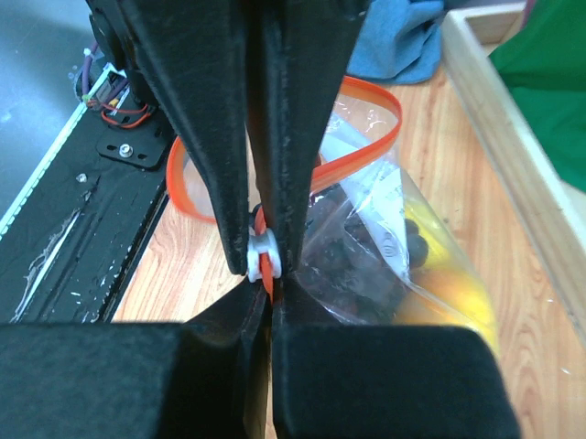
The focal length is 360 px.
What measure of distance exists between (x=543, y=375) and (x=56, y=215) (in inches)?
18.86

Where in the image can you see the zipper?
(362, 152)

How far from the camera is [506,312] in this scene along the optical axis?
33.9 cm

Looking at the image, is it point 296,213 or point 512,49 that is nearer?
point 296,213

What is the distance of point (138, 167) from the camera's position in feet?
1.216

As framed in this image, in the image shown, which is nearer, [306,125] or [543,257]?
[306,125]

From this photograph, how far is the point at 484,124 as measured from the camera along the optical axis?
0.405 metres

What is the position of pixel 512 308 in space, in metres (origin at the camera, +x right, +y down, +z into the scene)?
(0.215, 0.088, 0.341)

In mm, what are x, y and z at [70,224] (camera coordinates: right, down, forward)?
(-213, 7, 341)

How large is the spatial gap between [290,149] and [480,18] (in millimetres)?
480

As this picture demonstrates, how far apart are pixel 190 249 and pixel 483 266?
29.1 centimetres

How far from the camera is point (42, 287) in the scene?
31.8cm

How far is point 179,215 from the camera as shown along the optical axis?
35.6cm

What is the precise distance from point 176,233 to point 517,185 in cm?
35.6

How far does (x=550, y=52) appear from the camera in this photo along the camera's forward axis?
0.343 meters

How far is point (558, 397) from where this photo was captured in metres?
0.312

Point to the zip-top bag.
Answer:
(404, 265)

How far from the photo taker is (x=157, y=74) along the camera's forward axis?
0.204 ft

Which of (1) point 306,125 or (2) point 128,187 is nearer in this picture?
(1) point 306,125
